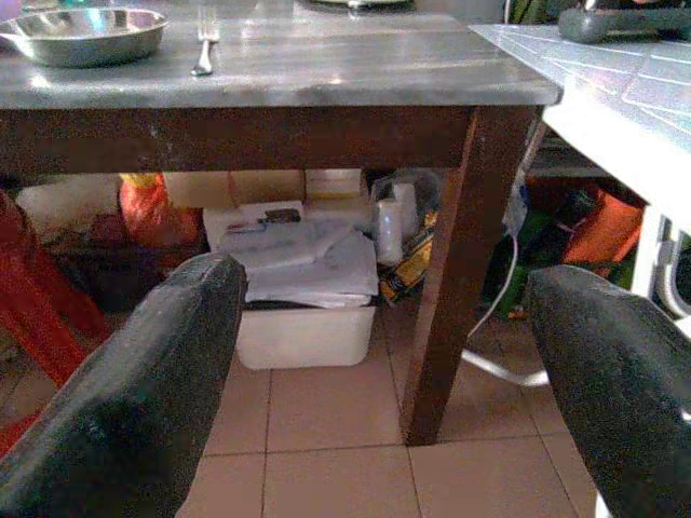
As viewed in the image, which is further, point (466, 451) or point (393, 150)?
point (466, 451)

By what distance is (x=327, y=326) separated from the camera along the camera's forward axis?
0.94 meters

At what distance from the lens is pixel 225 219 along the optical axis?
993mm

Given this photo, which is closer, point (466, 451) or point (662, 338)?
point (662, 338)

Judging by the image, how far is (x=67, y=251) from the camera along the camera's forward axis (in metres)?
1.03

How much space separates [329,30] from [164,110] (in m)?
0.27

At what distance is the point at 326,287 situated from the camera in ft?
2.84

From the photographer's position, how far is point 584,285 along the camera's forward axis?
0.278 ft

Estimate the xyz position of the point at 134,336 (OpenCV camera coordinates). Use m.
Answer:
(-0.032, 0.013, 0.066)

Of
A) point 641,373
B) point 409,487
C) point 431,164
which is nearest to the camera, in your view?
point 641,373

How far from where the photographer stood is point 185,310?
0.07 metres

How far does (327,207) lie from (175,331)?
949 mm

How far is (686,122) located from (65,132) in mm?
534

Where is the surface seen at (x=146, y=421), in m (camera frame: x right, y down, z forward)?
(-0.027, 0.023, 0.059)

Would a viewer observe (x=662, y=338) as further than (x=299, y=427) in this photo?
No

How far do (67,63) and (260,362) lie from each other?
729 millimetres

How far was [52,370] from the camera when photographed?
0.78 m

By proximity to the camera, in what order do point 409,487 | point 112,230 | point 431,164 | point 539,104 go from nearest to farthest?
1. point 539,104
2. point 431,164
3. point 409,487
4. point 112,230

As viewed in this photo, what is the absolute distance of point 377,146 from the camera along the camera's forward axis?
44.8 centimetres

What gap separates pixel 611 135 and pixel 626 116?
17 millimetres

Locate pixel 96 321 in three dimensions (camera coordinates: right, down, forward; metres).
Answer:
(-0.546, 0.153, 0.947)

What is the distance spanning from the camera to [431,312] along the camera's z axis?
61.7 cm

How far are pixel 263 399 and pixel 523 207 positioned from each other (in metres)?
0.68
